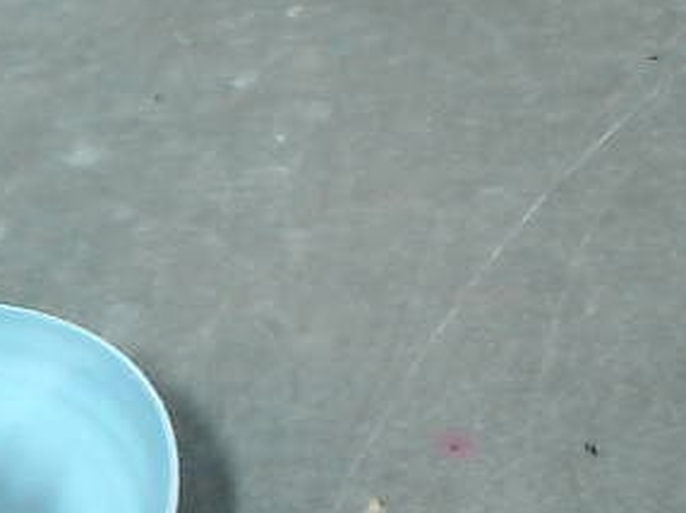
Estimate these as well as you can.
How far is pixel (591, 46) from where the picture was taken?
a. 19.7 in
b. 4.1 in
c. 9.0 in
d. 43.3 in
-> a
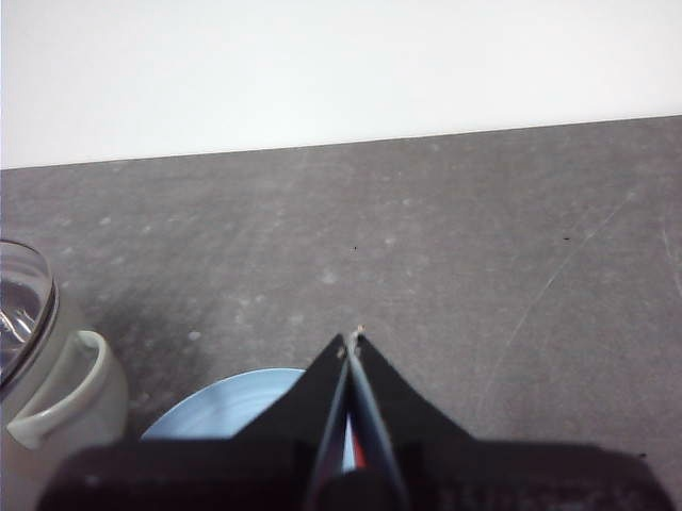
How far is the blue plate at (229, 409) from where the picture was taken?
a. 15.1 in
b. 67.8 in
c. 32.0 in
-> a
